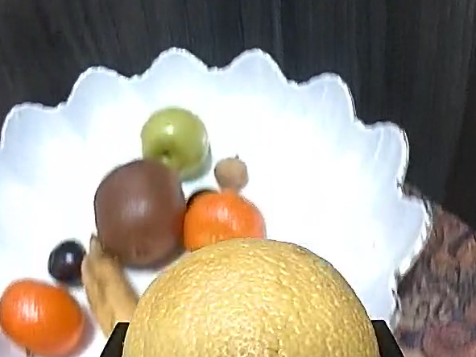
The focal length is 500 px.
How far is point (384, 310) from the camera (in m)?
0.198
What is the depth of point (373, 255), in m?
0.249
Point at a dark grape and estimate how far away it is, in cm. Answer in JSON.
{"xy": [65, 259], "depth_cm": 27.9}
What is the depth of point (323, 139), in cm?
30.9
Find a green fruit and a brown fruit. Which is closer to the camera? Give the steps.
Green fruit: pixel (172, 135), depth ≈ 32.3 cm
Brown fruit: pixel (137, 201), depth ≈ 27.4 cm
Depths: 27.4 < 32.3
Closer to the camera: brown fruit
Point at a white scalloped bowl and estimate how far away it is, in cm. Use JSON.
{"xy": [324, 186], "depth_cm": 30.2}
